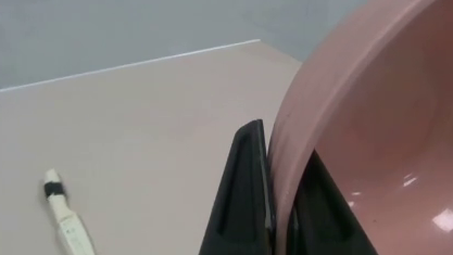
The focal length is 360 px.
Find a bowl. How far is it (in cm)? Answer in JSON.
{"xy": [441, 138], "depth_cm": 15.1}
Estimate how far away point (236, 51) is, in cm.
93.6
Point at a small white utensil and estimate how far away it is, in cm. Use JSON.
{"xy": [72, 237], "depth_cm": 40.3}
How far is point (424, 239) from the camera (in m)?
0.152
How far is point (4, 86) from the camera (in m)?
0.674
